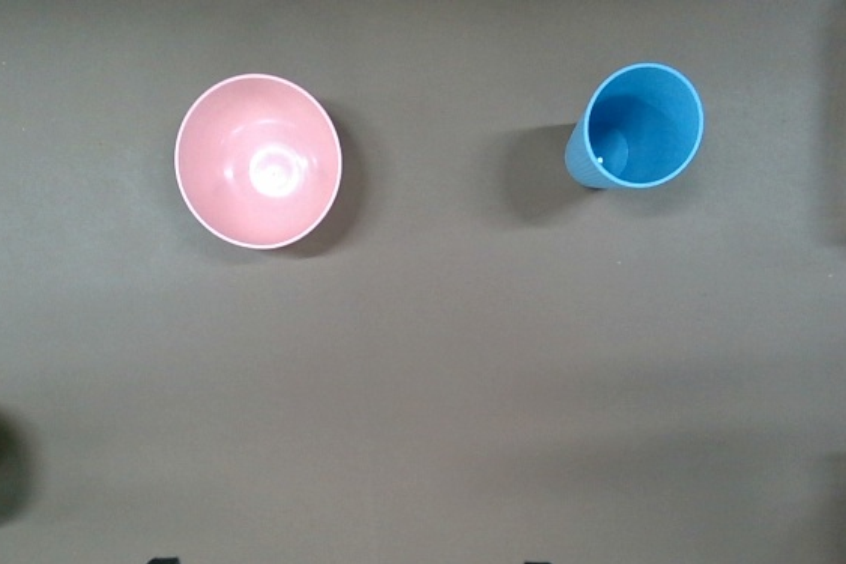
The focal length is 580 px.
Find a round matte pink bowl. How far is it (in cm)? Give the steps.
Location: (257, 146)
Edges: (257, 74), (257, 247)
Size in the image = 247 - 74 = 173 px
Actual size: about 13.6 cm
Distance from the camera = focal length * actual size / size in the image = 580 * 13.6 / 173 = 45.6 cm
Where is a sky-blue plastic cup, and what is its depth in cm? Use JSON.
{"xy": [637, 136], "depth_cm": 47.7}
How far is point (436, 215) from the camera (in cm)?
51.6
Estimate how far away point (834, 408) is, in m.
0.530
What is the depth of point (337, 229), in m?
0.521
